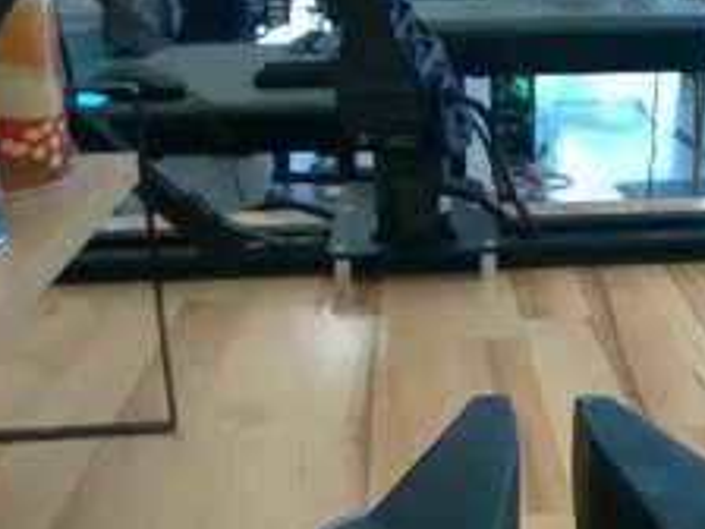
distance camera to pixel (483, 369): 59 cm
measured distance pixel (662, 253) to pixel (17, 455): 48 cm
pixel (662, 253) depth: 76 cm
pixel (615, 303) or pixel (332, 231) in front: pixel (615, 303)
spatial distance pixel (379, 7) to pixel (332, 231): 19 cm
